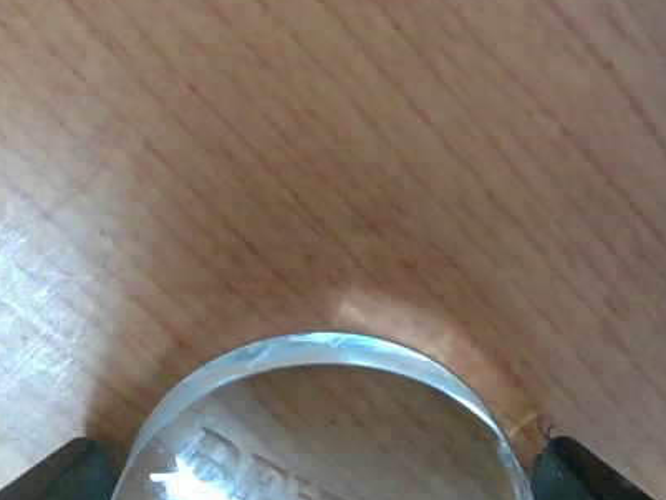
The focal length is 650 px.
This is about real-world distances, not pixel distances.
Operator: Now find how far point <348, 17> is from point <211, 456>.
Robot: 6.3 cm.
Operator: Give me the depth of point <211, 456>.
Robot: 9.3 cm.
Operator: Let me check the distance from point <593, 234> to point <58, 413>.
Robot: 7.9 cm.
Operator: how far away is point <593, 234> from the camera in this shot
Robot: 8.9 cm.
Operator: distance camera point <58, 413>
Robot: 9.2 cm.
Operator: So how far away from us is point <370, 216> in this picture?
Robot: 8.7 cm.
